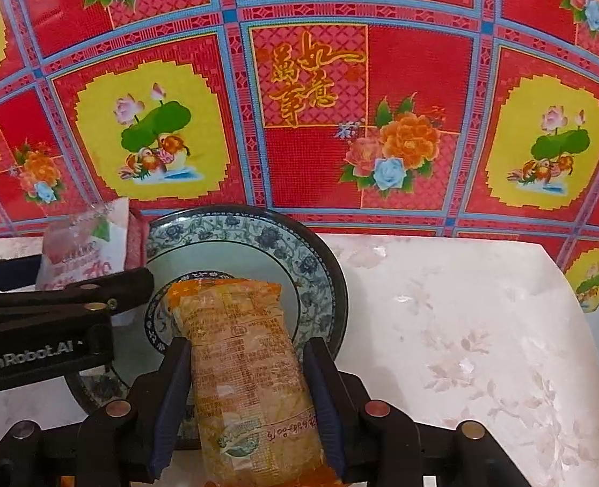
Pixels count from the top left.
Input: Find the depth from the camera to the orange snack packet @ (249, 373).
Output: ~10 centimetres
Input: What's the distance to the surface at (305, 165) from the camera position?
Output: ~22 centimetres
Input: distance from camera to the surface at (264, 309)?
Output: ~13 centimetres
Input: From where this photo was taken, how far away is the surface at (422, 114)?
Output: ~19 centimetres
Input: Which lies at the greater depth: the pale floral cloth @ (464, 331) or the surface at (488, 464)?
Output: the pale floral cloth @ (464, 331)
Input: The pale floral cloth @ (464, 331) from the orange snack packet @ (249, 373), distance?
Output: ~13 centimetres
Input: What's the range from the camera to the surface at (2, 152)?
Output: ~20 centimetres
